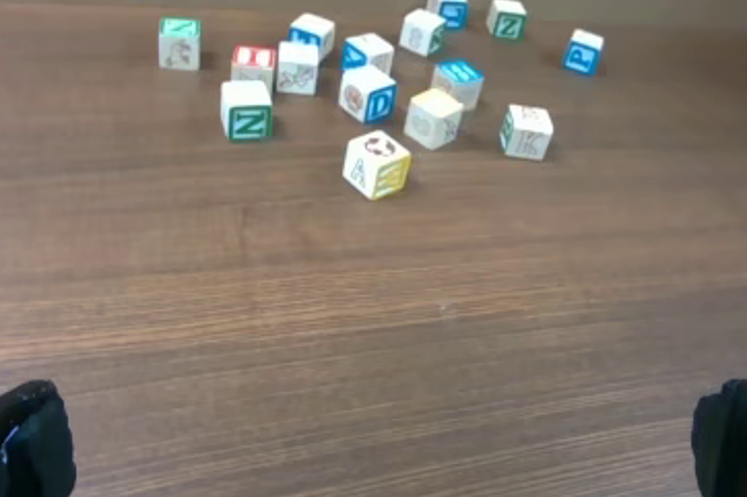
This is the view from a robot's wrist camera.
Imagine a barrier running down the left edge of the frame. Which would be nearer to it sideways, the white cube near <527, 124> or the blue-marked cube near <366, 95>? the blue-marked cube
If a zoomed-in crop is centered on the white cube near <527, 124> and I want it on the blue-marked cube near <366, 95> instead, which way do I slide the crop, left or right? left
